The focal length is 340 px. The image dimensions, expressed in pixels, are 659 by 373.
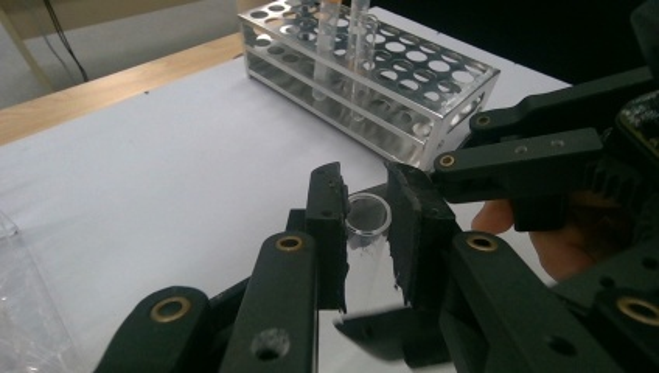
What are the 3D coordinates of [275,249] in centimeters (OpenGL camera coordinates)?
(-1.1, -1.3, -7.2)

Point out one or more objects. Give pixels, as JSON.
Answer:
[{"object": "clear glass test tube", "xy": [369, 215]}]

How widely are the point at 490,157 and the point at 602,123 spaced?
0.050 m

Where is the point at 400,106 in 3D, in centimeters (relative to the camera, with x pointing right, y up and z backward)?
(6.0, 6.8, -28.6)

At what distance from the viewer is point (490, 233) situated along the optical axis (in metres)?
0.076

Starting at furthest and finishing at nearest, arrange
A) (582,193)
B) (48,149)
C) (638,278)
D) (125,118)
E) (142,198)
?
(125,118) → (48,149) → (142,198) → (582,193) → (638,278)

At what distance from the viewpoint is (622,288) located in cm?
6.1

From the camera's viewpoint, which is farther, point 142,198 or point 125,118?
point 125,118

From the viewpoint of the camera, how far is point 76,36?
6.181 ft

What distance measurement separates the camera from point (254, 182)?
11.44 inches

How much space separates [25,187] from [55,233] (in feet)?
0.212

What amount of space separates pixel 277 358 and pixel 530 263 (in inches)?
9.93

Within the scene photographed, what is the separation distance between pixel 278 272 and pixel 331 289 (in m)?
0.022

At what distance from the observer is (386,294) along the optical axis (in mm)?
227

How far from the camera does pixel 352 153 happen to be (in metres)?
0.321

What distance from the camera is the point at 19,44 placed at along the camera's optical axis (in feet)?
3.837

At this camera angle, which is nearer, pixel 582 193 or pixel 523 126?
pixel 523 126

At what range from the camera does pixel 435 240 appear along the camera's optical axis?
80 mm
